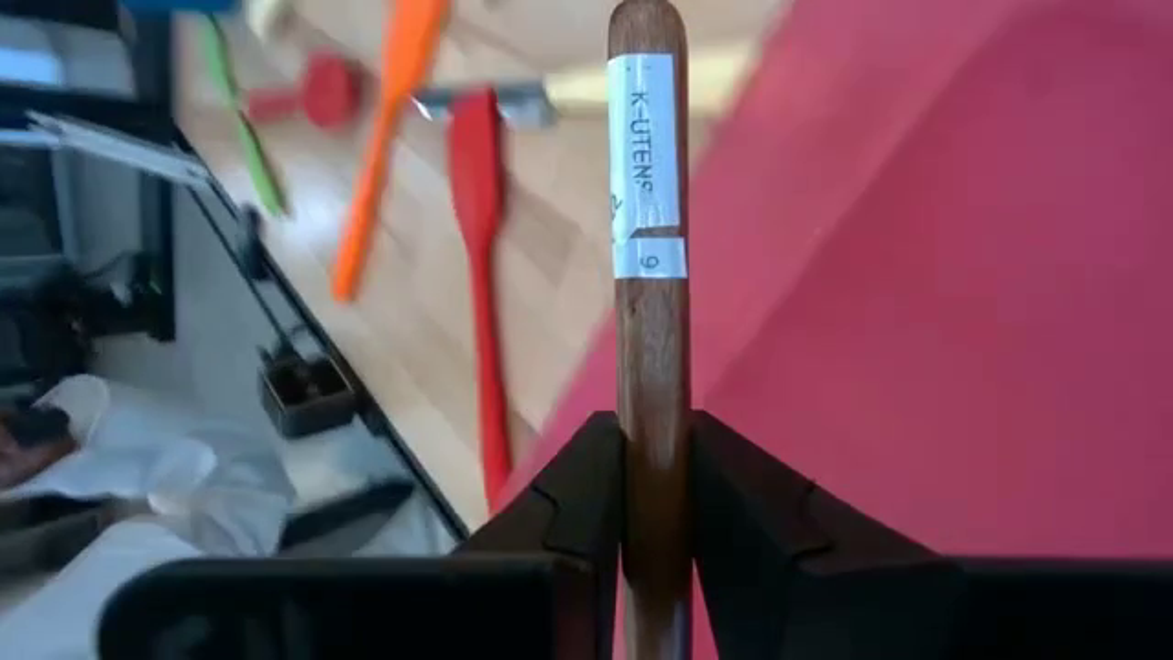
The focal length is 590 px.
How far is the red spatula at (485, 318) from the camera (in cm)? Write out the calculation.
Real span ≈ 19.4 cm
Endpoints: (471, 95), (497, 497)
Span in pixels = √((497 − 471)² + (497 − 95)²) = 403 px
Depth = focal length × real span / span in pixels = 590 × 19.4 / 403 = 28.4 cm
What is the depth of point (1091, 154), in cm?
12.5
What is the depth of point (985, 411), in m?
0.14
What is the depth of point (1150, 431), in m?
0.12
